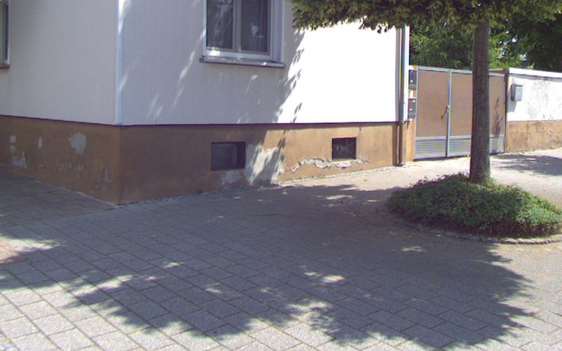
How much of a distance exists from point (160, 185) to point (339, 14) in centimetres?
338

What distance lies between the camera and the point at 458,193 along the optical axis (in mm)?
6719

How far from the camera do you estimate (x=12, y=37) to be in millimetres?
10142

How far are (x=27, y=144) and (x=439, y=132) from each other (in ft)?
26.3

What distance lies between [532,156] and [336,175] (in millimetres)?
6004

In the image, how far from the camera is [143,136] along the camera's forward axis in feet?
24.8

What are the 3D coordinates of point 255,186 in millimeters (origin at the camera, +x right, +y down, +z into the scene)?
(-386, 146, 8698)

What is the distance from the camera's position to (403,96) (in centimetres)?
1104

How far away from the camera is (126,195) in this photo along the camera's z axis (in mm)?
7499

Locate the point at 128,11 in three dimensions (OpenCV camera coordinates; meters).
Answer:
(-1.92, -1.97, 7.21)

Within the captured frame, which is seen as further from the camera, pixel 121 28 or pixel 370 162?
pixel 370 162

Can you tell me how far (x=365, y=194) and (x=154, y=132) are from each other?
2.98 meters

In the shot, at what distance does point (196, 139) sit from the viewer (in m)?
8.13

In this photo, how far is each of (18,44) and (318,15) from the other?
242 inches

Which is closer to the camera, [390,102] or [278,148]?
[278,148]

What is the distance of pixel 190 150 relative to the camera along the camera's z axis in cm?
807

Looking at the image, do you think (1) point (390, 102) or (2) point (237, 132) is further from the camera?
(1) point (390, 102)

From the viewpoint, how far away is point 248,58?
856cm

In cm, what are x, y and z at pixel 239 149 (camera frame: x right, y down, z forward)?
(-62, -37, 884)

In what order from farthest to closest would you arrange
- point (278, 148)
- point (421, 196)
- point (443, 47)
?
point (443, 47) → point (278, 148) → point (421, 196)

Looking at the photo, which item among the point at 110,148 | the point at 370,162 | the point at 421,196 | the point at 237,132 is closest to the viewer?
the point at 421,196

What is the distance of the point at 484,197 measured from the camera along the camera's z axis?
21.4 ft

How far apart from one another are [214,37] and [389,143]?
4.19 metres
